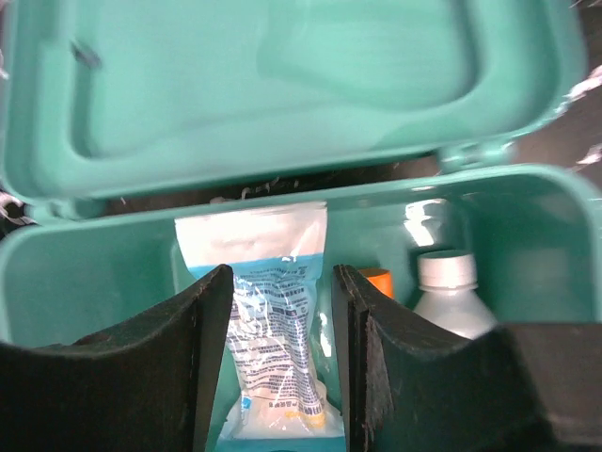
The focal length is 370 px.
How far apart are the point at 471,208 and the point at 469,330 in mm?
73

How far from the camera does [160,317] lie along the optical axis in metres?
0.09

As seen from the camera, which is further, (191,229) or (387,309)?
(191,229)

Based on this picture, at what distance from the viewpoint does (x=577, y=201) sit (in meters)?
0.11

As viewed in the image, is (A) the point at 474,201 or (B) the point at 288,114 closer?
(B) the point at 288,114

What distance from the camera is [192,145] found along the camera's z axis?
150 millimetres

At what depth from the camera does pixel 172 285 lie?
0.26 meters

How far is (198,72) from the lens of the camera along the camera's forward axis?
0.17 meters

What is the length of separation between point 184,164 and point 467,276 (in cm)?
15.3

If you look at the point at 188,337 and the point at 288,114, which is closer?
the point at 188,337

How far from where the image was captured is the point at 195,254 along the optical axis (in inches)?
8.89

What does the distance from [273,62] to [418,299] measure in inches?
6.40

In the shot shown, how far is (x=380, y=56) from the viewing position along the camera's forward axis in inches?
6.00

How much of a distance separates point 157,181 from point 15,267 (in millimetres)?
67

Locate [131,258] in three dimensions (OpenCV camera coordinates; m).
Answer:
(-0.100, 0.017, 0.216)

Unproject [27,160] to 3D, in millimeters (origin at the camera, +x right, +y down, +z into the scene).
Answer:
(-118, -30, 158)

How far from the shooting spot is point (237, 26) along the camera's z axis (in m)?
0.17
